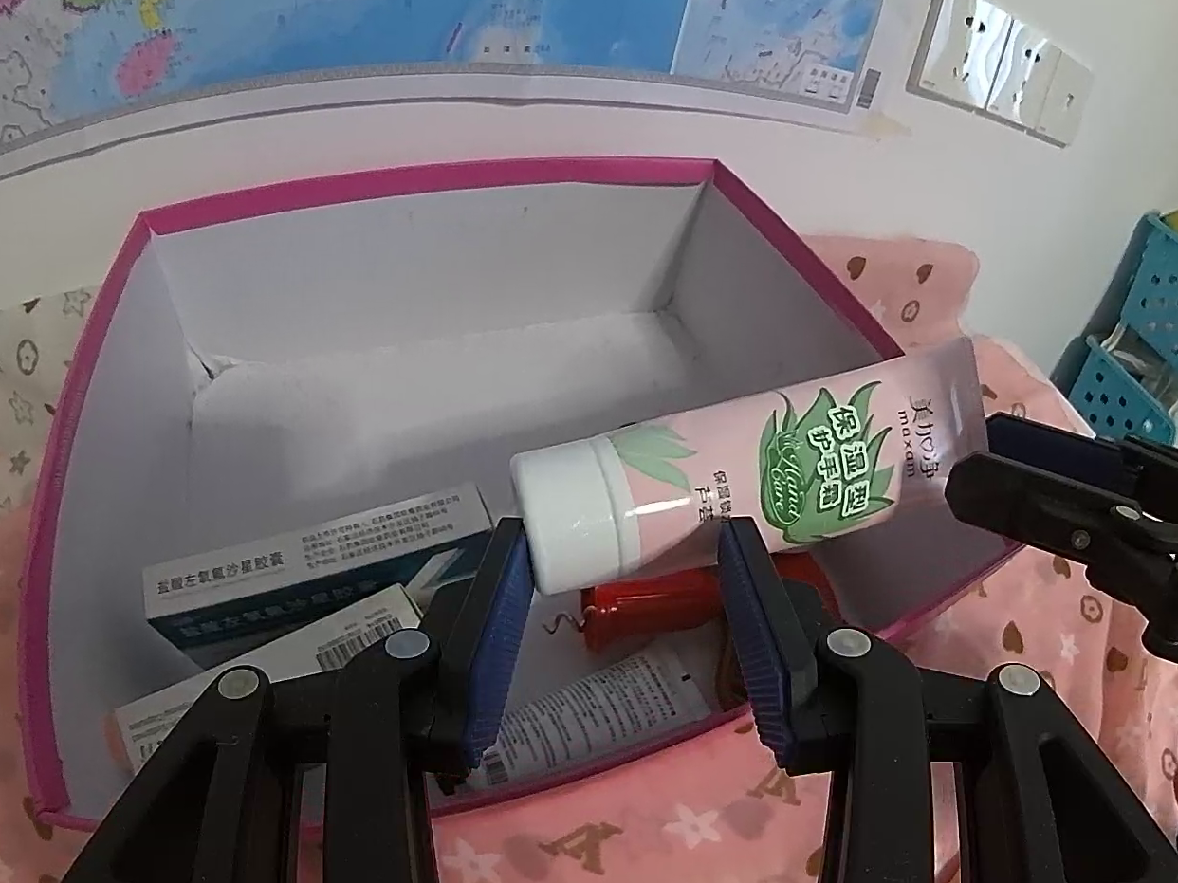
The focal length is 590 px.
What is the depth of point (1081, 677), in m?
0.207
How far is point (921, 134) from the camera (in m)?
0.351
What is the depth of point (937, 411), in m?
0.152
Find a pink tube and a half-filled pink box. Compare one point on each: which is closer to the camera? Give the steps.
Pink tube: pixel (749, 476), depth ≈ 13.7 cm
Half-filled pink box: pixel (436, 177), depth ≈ 23.9 cm
Depths: 13.7 < 23.9
Closer to the camera: pink tube
